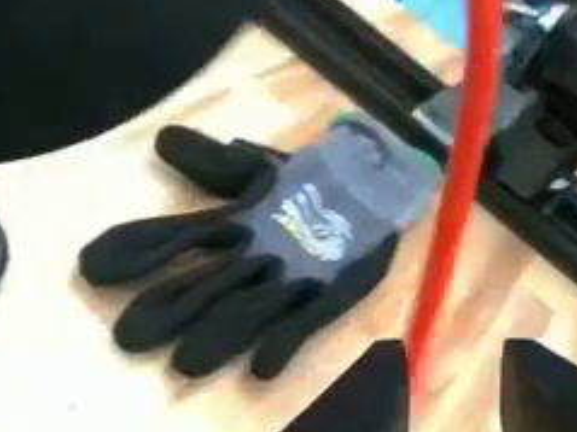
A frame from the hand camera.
Tell me if the dark glove seen at column 274, row 244 is beyond 0.3m from the camera. (Y/N) Y
In this image, which is closer: the spot at column 235, row 295 or the spot at column 334, row 97? the spot at column 235, row 295
Could you figure out which of the spot at column 261, row 339 and the spot at column 56, row 411 is farther away? the spot at column 261, row 339
Order the spot at column 97, row 47 and the spot at column 165, row 288 by distance to the camera: which is closest? the spot at column 97, row 47
Does the spot at column 295, row 109 lie beyond 0.4m of the camera? (Y/N) Y
